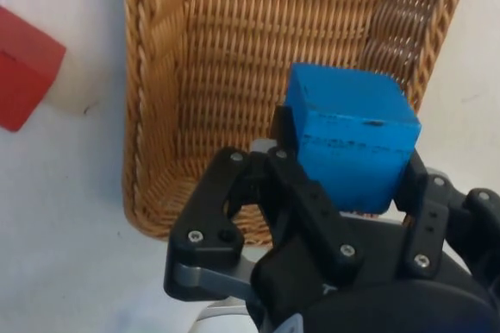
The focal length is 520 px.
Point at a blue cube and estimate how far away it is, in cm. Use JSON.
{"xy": [357, 124], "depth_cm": 18.7}
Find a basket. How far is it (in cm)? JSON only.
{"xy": [209, 60], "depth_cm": 36.6}
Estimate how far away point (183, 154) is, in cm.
41.2
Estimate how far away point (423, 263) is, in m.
0.14
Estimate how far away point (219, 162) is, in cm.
18.0
